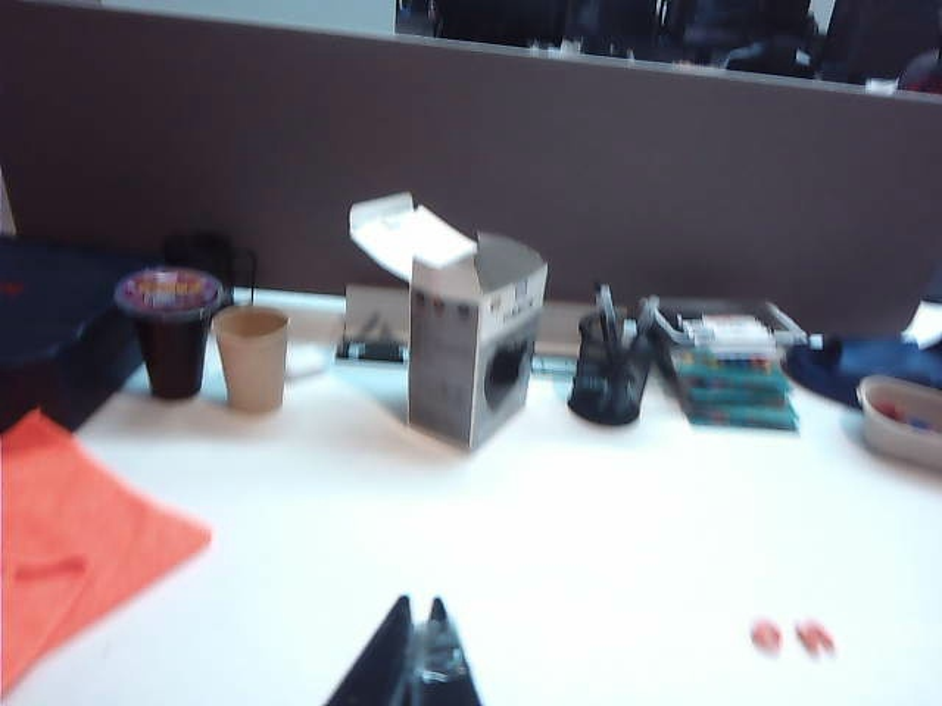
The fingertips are 0.328 meters off the table.
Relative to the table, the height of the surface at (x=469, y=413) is 0.049 meters.
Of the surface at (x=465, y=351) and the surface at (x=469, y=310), the surface at (x=469, y=310) is higher.
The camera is 0.408 meters above the table.
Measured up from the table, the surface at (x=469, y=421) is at 0.040 meters.
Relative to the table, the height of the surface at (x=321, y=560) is 0.000 meters.
